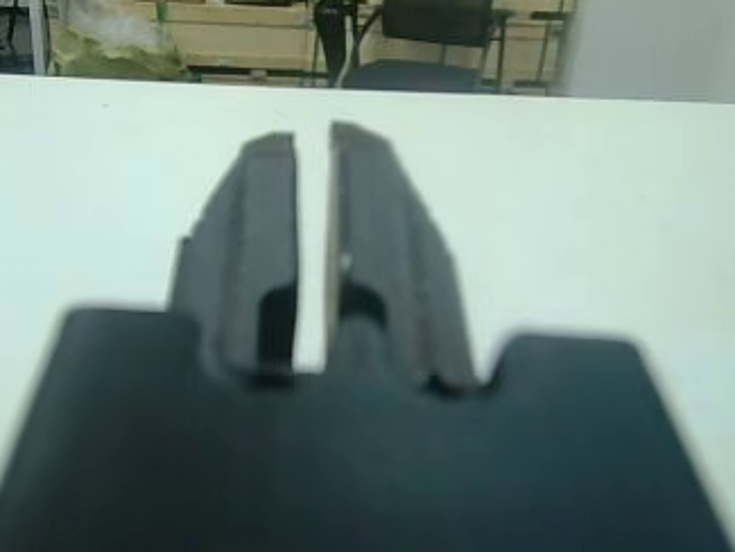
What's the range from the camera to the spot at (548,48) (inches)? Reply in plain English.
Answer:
The spot at (548,48) is at a depth of 127.0 in.
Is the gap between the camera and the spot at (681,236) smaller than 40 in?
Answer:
Yes.
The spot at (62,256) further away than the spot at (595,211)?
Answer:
No.
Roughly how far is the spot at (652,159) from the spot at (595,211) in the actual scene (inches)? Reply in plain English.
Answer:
The spot at (595,211) lies at a distance from the spot at (652,159) of about 6.0 in.
